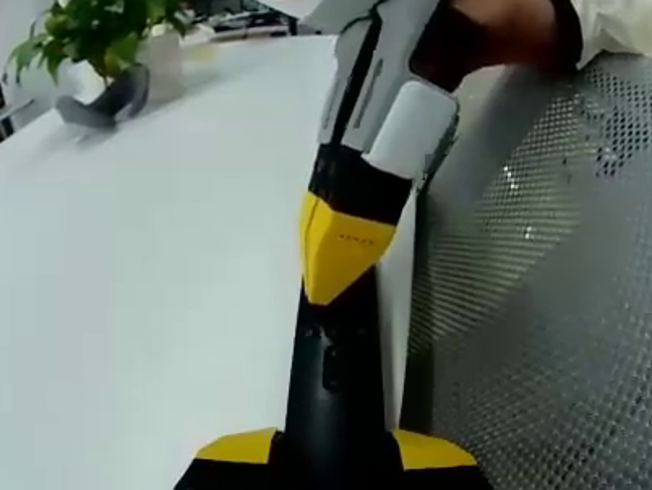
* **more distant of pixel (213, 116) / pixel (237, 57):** pixel (237, 57)
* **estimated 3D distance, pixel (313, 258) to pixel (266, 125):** 29.4 cm
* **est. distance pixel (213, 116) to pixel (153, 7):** 28.0 cm
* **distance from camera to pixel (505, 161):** 16.4 cm
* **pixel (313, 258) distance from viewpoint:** 12.4 cm
